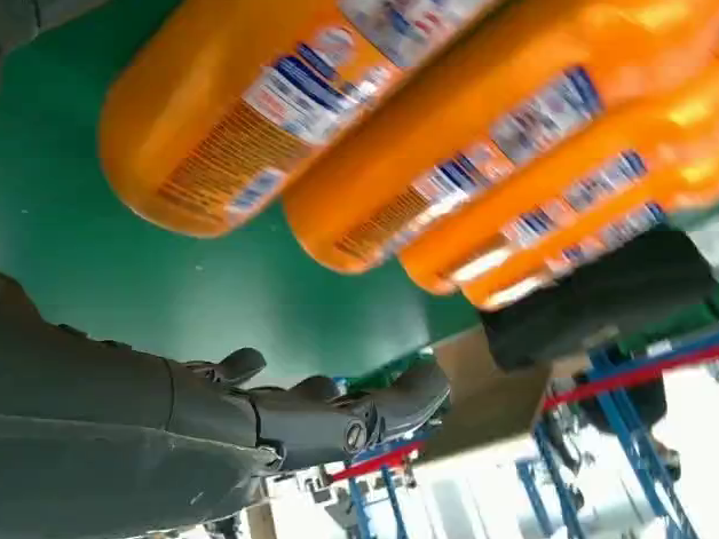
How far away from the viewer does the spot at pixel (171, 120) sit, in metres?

About 0.203 m.

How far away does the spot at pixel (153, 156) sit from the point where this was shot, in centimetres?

21.1 cm or so.

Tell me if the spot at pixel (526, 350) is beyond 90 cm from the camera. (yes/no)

No

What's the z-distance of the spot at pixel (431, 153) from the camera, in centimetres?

About 26.6 cm from the camera.

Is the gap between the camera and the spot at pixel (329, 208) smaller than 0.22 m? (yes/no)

No

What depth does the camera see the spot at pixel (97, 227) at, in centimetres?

32.8 cm from the camera.

